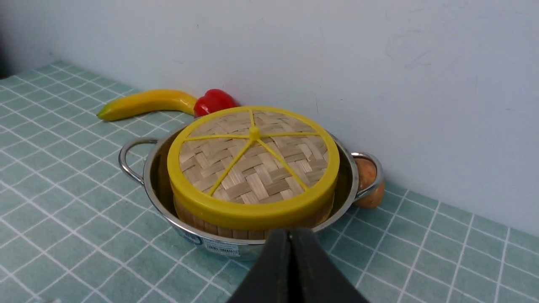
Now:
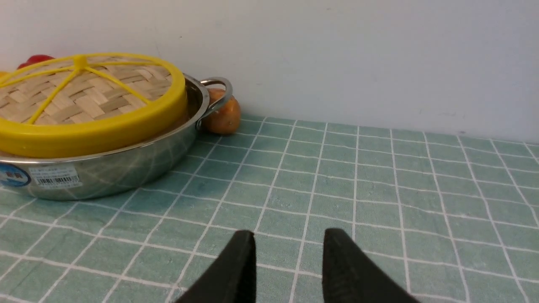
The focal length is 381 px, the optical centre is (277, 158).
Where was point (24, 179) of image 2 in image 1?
[197, 241]
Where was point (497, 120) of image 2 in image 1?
out of view
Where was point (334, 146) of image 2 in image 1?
[477, 251]
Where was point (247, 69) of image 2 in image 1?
[400, 146]
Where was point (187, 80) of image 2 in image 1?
[340, 153]
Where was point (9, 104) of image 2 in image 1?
[194, 167]
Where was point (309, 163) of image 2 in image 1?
[445, 269]
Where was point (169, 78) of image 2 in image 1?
[325, 156]
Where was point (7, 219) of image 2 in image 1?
[177, 264]
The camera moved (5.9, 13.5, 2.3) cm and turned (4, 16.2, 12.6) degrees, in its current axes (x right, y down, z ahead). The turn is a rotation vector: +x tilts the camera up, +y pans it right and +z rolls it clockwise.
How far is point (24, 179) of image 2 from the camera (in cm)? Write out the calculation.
Match in image 1: (197, 241)
Lens distortion: small
Without the rotation = (197, 241) rotated by (-4, -16.2, -12.6) degrees = (99, 310)
Disparity in y = 310 - 179 = 131 px
Pixels from centre = 310 - 158 = 152 px
Depth = (focal length * move down - pixels from centre * move ahead) / disparity = (381 * 13.5 - 152 * 2.3) / 131 = (5143.5 - 349.6) / 131 = 4793.9 / 131 = 36.6 cm
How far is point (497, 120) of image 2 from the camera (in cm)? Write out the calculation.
Match in image 1: out of view, so can't triangulate
Depth ≈ 56.2 cm
